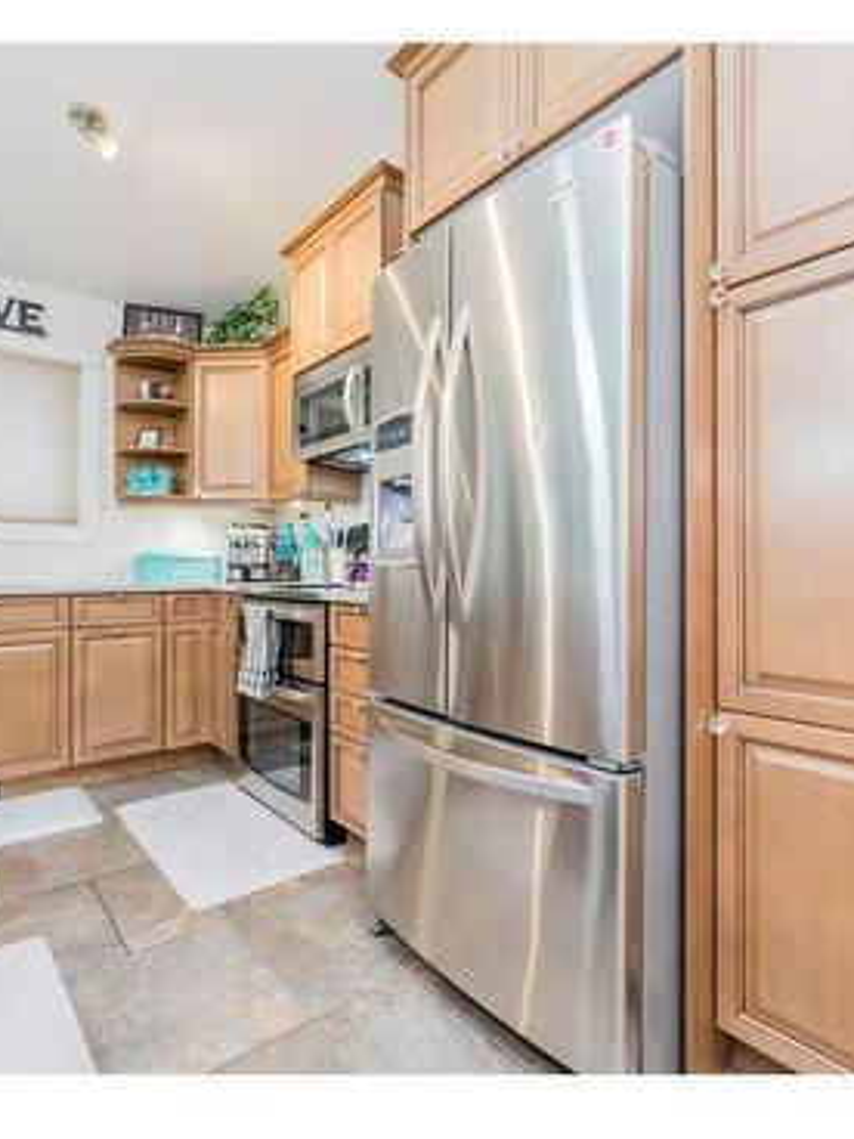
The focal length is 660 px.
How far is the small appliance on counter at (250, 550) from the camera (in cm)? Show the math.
Endpoints: (250, 523), (250, 582)
Physical size ≈ 33.5 cm
Apparent size = 582 - 523 = 59 px
Depth = focal length * physical size / apparent size = 660 * 33.5 / 59 = 374.7 cm
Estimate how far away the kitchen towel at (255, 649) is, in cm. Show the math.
Endpoints: (260, 603), (256, 697)
Physical size ≈ 37.0 cm
Apparent size = sqrt((260 - 256)^2 + (697 - 603)^2) = 94 px
Depth = focal length * physical size / apparent size = 660 * 37.0 / 94 = 259.8 cm
